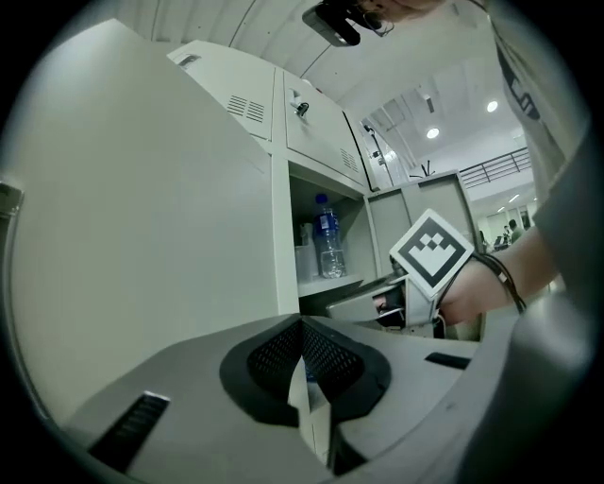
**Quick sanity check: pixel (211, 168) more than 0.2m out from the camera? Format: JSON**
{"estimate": false}

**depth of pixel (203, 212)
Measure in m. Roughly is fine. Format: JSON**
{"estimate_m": 0.09}

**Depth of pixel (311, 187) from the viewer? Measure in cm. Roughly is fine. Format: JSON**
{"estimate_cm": 36}

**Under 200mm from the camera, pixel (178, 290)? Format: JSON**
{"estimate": true}

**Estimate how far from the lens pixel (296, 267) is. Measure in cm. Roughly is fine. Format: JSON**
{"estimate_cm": 29}

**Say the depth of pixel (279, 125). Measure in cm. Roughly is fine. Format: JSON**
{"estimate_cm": 23}

